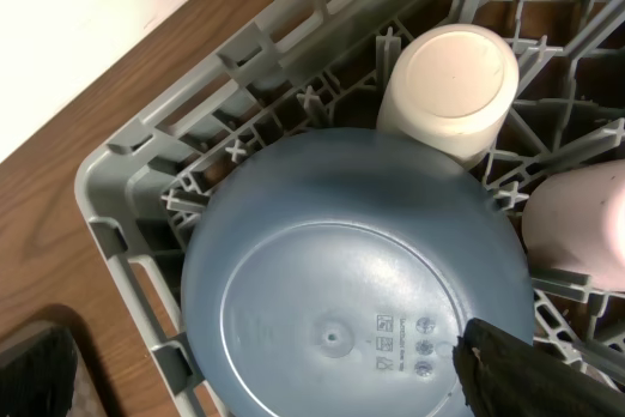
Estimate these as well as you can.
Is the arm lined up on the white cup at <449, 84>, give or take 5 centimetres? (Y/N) N
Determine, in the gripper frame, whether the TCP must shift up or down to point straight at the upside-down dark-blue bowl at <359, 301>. down
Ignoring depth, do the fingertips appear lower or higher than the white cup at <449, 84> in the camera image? lower
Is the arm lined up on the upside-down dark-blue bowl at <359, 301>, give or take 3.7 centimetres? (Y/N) N
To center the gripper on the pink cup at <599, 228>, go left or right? right
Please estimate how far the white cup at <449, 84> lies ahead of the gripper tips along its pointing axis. 12.1 centimetres
